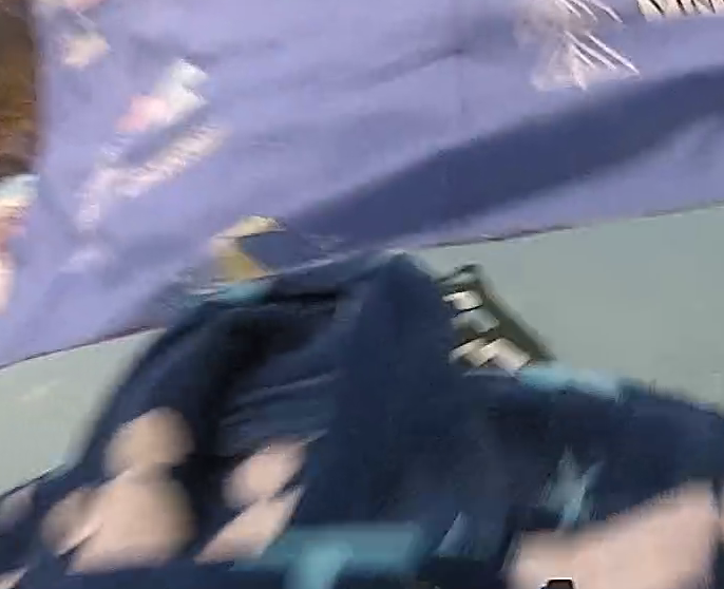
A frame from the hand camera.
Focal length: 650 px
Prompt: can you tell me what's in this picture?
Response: it's a blurry close-up of a rumpled dark blue item with pale pinkish and teal patches, lying on a pale greenish surface next to a purplish-blue patterned fabric.

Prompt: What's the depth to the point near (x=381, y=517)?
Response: ~7.0 inches.

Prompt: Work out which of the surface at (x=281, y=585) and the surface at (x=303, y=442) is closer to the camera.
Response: The surface at (x=281, y=585).

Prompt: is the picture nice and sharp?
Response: no, it's quite blurry.

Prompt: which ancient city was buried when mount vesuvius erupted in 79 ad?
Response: pompeii was buried by that eruption, along with nearby towns like herculaneum.

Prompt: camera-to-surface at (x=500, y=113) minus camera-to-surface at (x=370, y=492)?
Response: ~12.4 inches.

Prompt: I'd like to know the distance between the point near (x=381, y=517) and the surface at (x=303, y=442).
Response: ~2.8 inches.

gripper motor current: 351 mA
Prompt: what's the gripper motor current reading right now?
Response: the gripper motor current is 351 mA.

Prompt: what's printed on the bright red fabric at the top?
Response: the fabric at the top is purplish-blue rather than red, and its pale printed marks are too blurry to make out.

